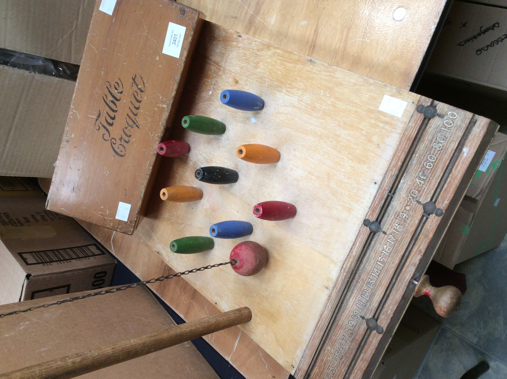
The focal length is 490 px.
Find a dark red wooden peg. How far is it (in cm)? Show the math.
Location: (274, 210)
Opposite edges: (253, 210), (295, 211)
Size in pixels = √((295 - 253)² + (211 - 210)²) = 42 px
Real size ≈ 5.0 cm
Distance from the camera = focal length · real size / size in pixels = 490 · 5.0 / 42 = 58.3 cm
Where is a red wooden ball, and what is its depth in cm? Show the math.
Location: (248, 258)
Opposite edges: (231, 265), (265, 250)
Size in pixels = √((265 - 231)² + (265 - 250)²) = 37 px
Real size ≈ 4.6 cm
Distance from the camera = focal length · real size / size in pixels = 490 · 4.6 / 37 = 60.9 cm
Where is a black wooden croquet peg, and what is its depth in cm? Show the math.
Location: (216, 175)
Opposite edges: (194, 174), (239, 176)
Size in pixels = √((239 - 194)² + (176 - 174)²) = 45 px
Real size ≈ 5.7 cm
Distance from the camera = focal length · real size / size in pixels = 490 · 5.7 / 45 = 62.1 cm
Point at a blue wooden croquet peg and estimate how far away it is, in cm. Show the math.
Location: (242, 100)
Opposite edges: (220, 95), (263, 105)
Size in pixels = √((263 - 220)² + (105 - 95)²) = 44 px
Real size ≈ 5.5 cm
Distance from the camera = focal length · real size / size in pixels = 490 · 5.5 / 44 = 61.2 cm
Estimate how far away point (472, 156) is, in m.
0.500
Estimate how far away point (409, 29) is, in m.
0.588
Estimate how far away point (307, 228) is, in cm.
59.6
